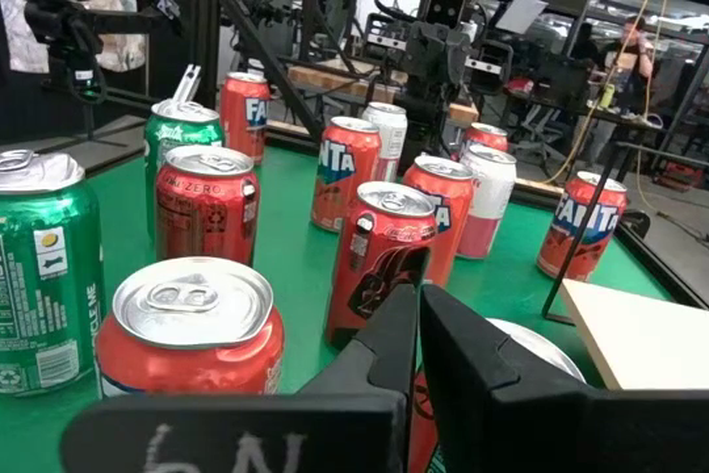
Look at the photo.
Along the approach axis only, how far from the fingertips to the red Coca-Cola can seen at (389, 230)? Still 158 millimeters.
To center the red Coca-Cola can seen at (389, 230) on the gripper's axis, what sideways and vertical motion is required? Go 8 millimeters to the left and 37 millimeters down.
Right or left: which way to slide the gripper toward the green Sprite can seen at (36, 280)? Looks like left.
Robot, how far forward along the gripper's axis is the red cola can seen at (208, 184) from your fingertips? 160 millimeters more.
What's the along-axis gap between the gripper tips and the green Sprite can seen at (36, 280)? That'd be 88 millimeters.
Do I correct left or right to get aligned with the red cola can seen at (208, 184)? Left, judging by the image.
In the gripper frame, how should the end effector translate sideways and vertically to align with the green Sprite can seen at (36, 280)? Aligning the claw with the green Sprite can seen at (36, 280) in the gripper's frame takes 180 millimeters to the left and 37 millimeters down.
